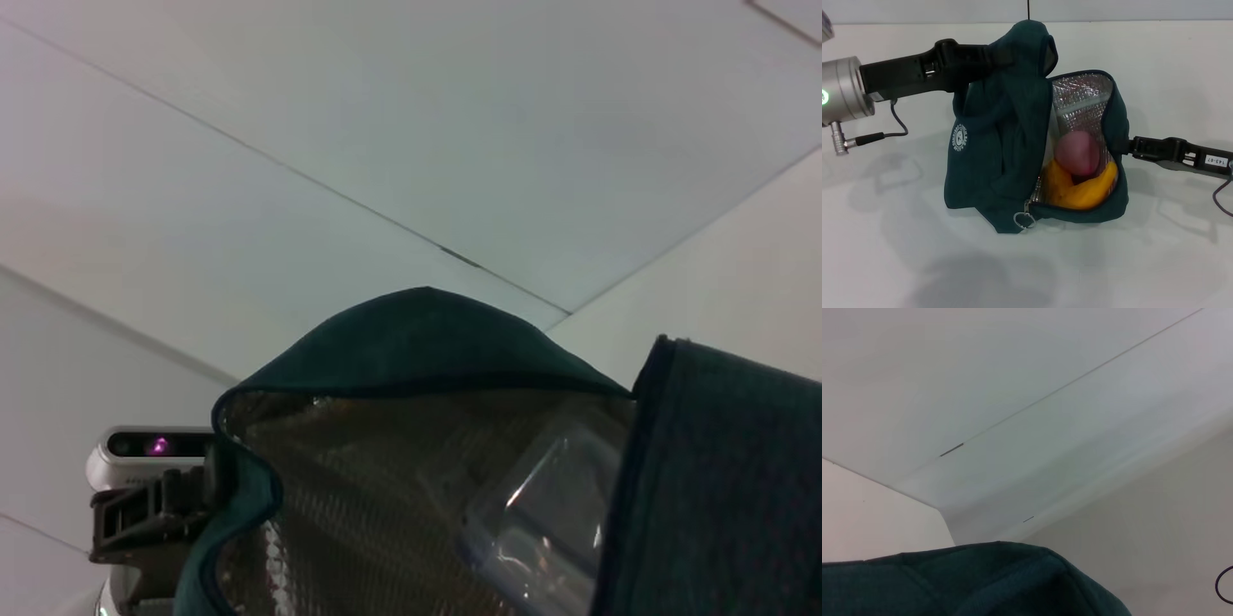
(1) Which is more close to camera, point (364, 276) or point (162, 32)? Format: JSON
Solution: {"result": "point (162, 32)"}
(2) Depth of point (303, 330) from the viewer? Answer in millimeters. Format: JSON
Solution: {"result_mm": 1043}
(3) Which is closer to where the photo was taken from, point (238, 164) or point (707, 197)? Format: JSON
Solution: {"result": "point (707, 197)"}
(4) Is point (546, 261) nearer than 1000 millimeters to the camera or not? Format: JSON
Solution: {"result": true}
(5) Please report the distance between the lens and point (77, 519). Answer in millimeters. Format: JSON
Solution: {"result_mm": 1327}
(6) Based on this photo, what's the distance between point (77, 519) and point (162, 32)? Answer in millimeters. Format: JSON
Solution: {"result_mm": 1002}
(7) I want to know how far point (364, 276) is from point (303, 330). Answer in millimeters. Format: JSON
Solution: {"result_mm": 250}
